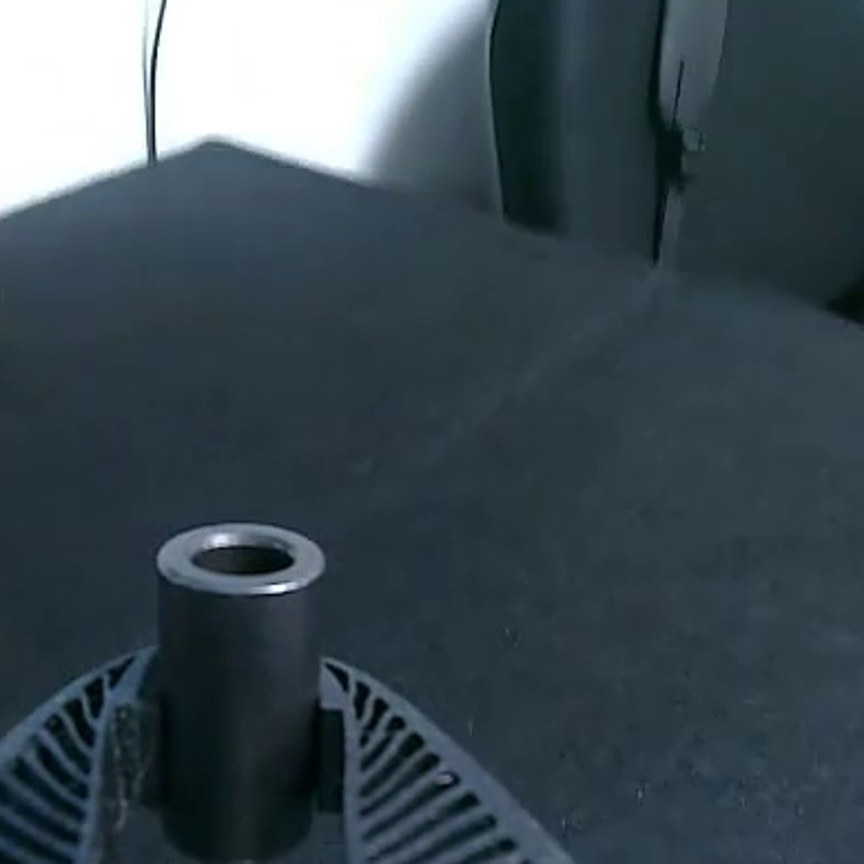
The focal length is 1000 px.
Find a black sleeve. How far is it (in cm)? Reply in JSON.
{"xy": [240, 634], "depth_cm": 11.3}
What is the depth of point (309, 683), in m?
0.12
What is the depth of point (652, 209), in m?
0.68
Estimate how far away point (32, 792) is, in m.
0.10
